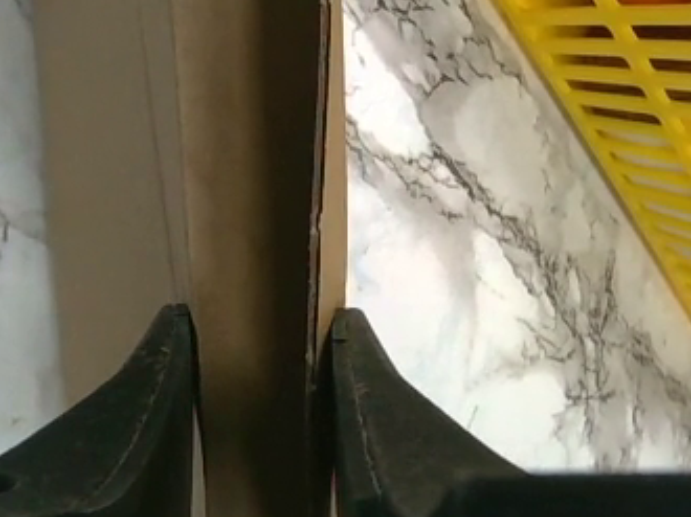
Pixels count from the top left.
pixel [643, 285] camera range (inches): 16.6
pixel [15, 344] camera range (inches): 9.9
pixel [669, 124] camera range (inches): 11.8
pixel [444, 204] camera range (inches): 13.3
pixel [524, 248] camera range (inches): 14.5
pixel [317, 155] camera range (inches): 4.9
